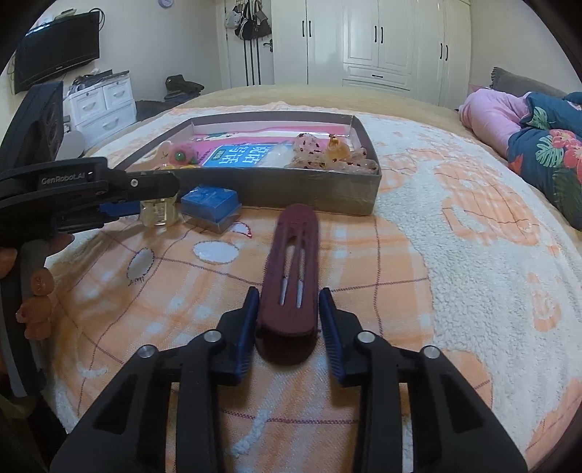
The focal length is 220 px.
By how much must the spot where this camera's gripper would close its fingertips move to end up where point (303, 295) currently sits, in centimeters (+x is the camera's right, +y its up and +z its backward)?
(0.6, 0.8, 1.9)

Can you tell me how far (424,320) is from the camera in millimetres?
103

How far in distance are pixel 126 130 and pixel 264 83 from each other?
107.75 inches

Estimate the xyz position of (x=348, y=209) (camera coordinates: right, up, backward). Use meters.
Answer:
(0.050, 0.025, -0.183)

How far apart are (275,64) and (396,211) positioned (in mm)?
2735

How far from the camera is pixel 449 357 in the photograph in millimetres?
83

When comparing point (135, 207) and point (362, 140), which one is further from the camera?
point (362, 140)

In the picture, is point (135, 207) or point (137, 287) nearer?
point (137, 287)

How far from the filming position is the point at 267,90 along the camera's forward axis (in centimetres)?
99.9

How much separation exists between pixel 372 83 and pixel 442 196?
2.554 meters

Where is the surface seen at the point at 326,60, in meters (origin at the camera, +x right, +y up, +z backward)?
(0.419, 2.001, -1.883)

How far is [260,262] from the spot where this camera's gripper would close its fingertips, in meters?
0.033

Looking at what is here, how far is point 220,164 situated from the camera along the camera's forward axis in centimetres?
26.0

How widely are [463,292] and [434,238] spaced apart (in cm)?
5.5

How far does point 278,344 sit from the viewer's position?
0.328 ft

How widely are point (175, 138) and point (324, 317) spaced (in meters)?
0.373

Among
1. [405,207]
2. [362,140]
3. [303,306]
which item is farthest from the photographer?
[362,140]

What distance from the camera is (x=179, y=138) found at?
331 millimetres

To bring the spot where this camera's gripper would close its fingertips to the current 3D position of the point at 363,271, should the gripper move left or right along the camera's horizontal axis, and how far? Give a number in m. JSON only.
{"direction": "right", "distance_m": 0.046}

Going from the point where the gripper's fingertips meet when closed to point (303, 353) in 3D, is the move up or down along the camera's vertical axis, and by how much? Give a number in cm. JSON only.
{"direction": "down", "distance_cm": 1.8}

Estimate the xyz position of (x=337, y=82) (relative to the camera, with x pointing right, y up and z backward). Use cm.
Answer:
(54.5, 177.8, -204.2)

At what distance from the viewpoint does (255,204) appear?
0.637ft

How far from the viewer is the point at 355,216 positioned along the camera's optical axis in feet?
0.591

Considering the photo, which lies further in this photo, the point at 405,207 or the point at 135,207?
the point at 405,207

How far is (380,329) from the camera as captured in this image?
10.3 centimetres

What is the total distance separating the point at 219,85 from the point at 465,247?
3.621 metres

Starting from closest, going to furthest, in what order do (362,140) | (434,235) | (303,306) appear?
(303,306) < (434,235) < (362,140)
